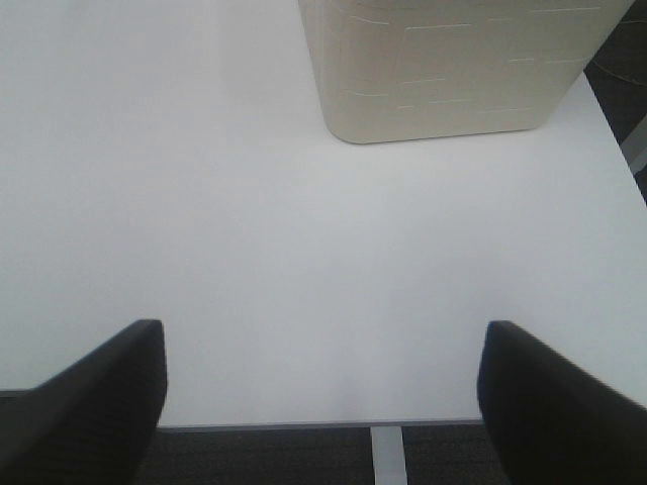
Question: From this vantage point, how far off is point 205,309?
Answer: Its depth is about 37 cm.

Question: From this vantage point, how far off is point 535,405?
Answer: Its depth is about 10 cm.

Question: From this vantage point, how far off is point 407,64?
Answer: Its depth is about 37 cm.

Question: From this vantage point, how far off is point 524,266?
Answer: Its depth is about 40 cm.

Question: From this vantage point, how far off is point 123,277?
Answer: Its depth is about 38 cm.

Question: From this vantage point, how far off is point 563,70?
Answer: Its depth is about 39 cm.

